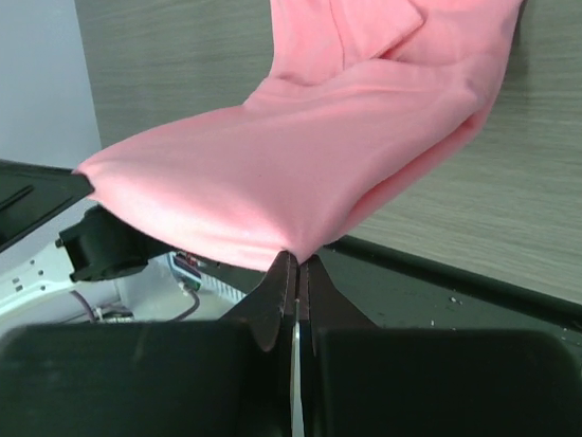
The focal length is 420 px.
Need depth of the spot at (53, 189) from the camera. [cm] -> I'd say 28.5 centimetres.
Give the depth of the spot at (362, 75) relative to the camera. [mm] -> 268 millimetres, roughly.
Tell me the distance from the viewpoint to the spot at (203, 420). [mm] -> About 31 millimetres from the camera.
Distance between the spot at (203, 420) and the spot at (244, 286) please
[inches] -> Looks like 19.8 inches.
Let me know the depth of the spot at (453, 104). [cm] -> Maybe 22.3 centimetres.
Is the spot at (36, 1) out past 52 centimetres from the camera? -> Yep.
